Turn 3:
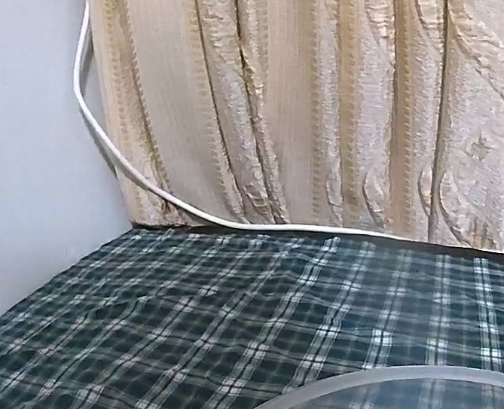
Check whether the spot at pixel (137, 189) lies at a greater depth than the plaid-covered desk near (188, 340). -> Yes.
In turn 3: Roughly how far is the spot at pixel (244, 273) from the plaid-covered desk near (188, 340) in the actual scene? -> The 3D distance between the spot at pixel (244, 273) and the plaid-covered desk near (188, 340) comes to 11.8 centimetres.
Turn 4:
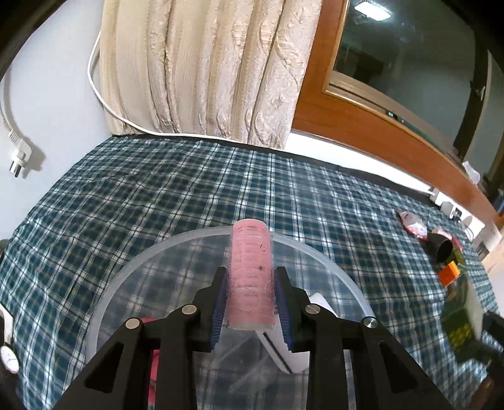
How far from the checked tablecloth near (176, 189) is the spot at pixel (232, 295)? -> The checked tablecloth near (176, 189) lies at a distance from the spot at pixel (232, 295) of about 19.9 centimetres.
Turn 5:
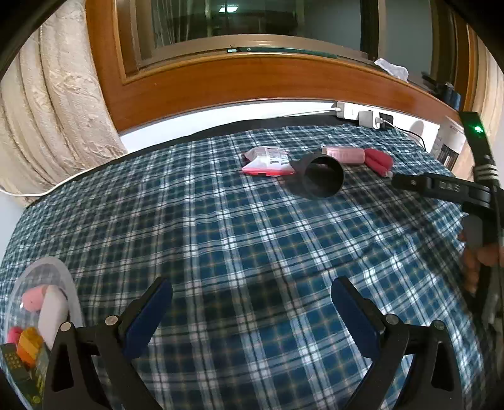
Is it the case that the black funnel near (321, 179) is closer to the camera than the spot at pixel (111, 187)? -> Yes.
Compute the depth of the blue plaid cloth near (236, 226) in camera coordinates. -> In camera coordinates, the blue plaid cloth near (236, 226) has a depth of 19.6 centimetres.
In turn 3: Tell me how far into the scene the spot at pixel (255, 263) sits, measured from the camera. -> The z-distance from the camera to the spot at pixel (255, 263) is 43.3 centimetres.
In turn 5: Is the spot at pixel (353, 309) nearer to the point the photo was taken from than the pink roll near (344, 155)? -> Yes.
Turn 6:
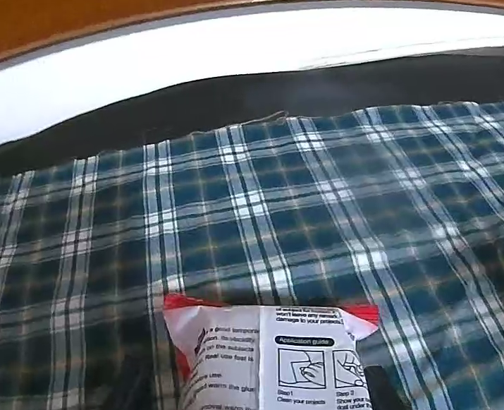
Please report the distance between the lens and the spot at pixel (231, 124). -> The spot at pixel (231, 124) has a depth from the camera of 23.1 centimetres.
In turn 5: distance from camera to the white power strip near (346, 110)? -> The distance between the camera and the white power strip near (346, 110) comes out to 37.7 centimetres.
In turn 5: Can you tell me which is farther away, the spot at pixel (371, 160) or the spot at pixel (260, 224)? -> Between the spot at pixel (371, 160) and the spot at pixel (260, 224), the one lying at greater depth is the spot at pixel (371, 160).
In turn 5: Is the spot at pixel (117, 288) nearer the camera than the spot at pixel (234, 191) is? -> Yes.
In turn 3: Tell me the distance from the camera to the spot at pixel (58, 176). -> The range from the camera to the spot at pixel (58, 176) is 46.7 centimetres.
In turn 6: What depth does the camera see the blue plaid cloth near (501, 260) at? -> Measured from the camera, the blue plaid cloth near (501, 260) is 15.6 centimetres away.
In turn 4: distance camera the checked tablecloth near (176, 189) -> Looking through the camera, the checked tablecloth near (176, 189) is about 25.5 centimetres away.
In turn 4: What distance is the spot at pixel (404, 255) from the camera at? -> Looking through the camera, the spot at pixel (404, 255) is about 24.2 centimetres away.
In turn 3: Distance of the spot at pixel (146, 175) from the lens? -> The spot at pixel (146, 175) appears at a camera distance of 53.2 centimetres.
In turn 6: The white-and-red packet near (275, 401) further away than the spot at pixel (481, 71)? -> No.
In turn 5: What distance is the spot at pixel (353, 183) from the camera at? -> The spot at pixel (353, 183) sits 24.1 centimetres from the camera.
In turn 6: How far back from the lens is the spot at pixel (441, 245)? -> From the lens, the spot at pixel (441, 245) is about 16.4 centimetres away.
